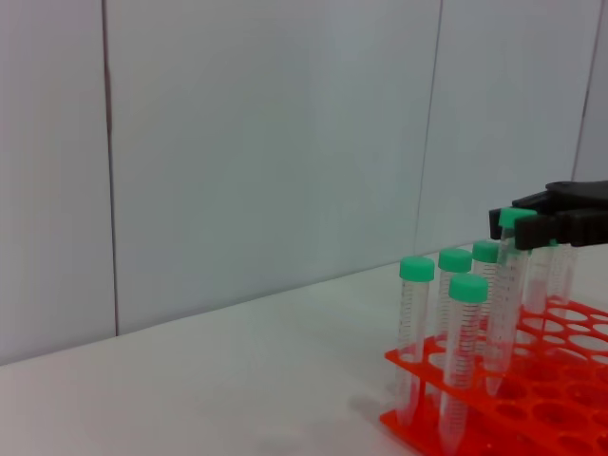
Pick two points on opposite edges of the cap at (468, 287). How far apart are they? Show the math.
Physical span ≈ 1.6 cm
Edges: (466, 301), (471, 275)
Span in the image = √((471 − 466)² + (301 − 275)²) = 26 px
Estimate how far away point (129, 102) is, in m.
0.47
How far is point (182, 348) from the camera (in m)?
0.48
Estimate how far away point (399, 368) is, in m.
0.37
